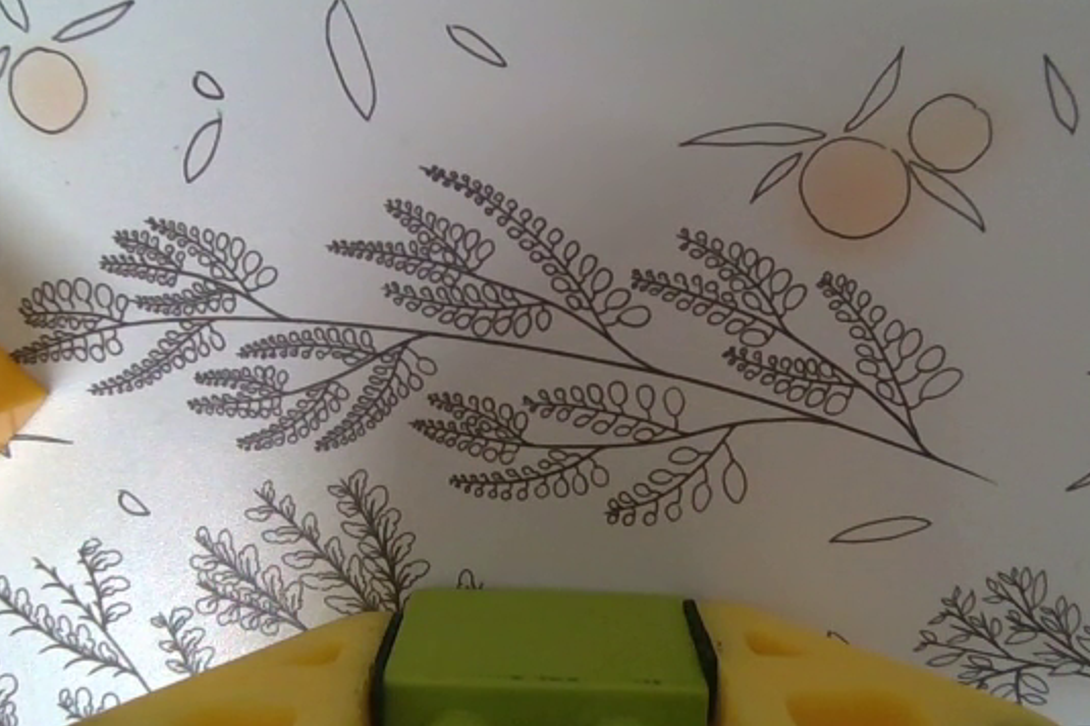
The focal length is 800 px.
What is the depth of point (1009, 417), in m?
0.087
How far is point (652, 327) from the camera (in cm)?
8.8
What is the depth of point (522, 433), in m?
0.091
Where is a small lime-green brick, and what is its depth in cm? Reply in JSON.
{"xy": [547, 712], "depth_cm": 7.6}
